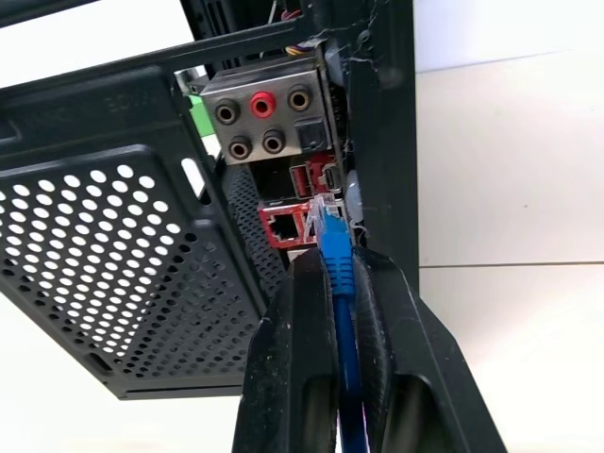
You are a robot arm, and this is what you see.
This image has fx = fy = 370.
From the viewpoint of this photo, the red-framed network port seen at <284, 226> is 14.2 cm away.
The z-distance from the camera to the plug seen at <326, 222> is 10.6 cm.
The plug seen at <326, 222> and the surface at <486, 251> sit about 18.1 cm from each other.
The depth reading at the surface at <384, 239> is 13.3 cm.
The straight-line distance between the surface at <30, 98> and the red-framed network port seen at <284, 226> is 8.9 cm.
